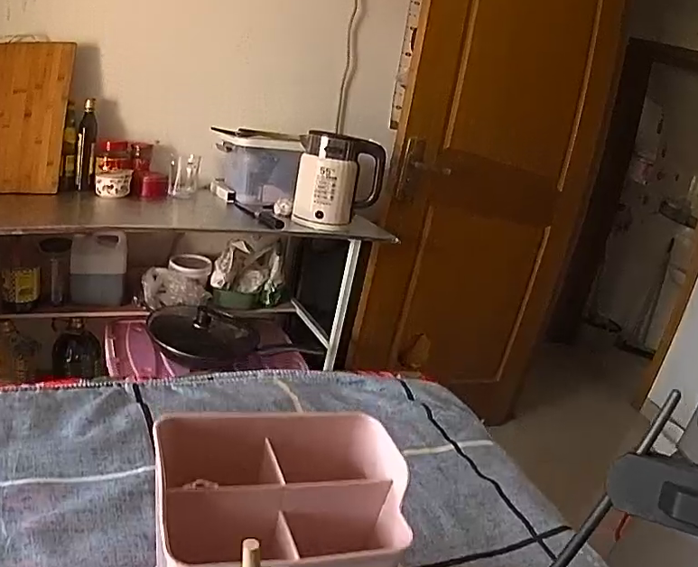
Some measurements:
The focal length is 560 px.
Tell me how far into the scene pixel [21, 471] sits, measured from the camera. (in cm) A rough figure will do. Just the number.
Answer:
40
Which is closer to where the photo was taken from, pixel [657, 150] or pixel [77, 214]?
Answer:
pixel [77, 214]
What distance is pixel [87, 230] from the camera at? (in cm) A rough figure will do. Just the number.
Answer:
110
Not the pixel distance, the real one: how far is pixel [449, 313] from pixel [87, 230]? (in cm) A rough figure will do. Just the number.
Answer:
113
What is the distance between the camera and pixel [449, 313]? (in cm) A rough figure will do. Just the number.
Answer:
179
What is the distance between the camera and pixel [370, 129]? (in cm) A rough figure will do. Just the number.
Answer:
183
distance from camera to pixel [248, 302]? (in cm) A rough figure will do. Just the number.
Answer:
164
